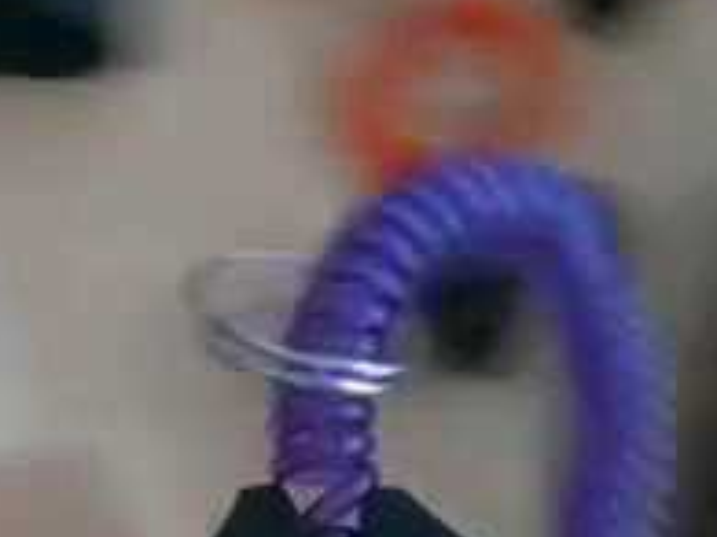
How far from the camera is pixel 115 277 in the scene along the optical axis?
0.795 ft

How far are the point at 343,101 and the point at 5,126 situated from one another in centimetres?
7.7

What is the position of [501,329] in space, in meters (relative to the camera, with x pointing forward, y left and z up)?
(0.264, -0.030, -0.013)

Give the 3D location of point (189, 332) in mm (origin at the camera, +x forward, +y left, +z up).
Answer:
(244, 35, -13)

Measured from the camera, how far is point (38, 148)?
246 millimetres

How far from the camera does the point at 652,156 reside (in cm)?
30.0

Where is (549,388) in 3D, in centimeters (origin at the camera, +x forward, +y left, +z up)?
(26.9, -4.1, -2.7)

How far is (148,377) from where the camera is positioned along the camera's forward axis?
23.8 centimetres

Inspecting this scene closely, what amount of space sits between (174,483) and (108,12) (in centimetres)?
10.1

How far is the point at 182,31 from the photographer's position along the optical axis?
0.875 feet

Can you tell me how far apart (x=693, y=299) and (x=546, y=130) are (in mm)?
53

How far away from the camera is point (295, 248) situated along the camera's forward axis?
0.259 m

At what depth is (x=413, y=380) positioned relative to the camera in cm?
25.8

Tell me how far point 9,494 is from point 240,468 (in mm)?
46

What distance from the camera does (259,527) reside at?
0.093 meters

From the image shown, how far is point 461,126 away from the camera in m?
0.283
